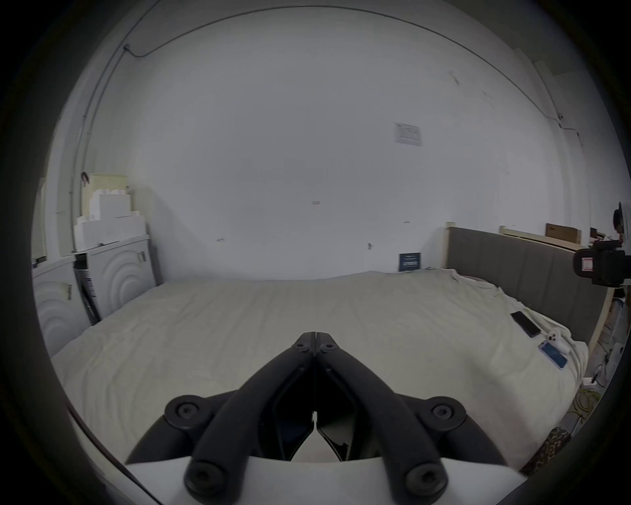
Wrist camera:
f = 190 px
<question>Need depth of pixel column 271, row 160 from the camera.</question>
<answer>1.052 m</answer>
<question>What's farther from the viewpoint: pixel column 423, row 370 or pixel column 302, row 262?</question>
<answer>pixel column 302, row 262</answer>
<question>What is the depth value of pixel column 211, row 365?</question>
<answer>0.405 m</answer>
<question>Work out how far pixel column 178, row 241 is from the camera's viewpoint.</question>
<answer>1.128 m</answer>
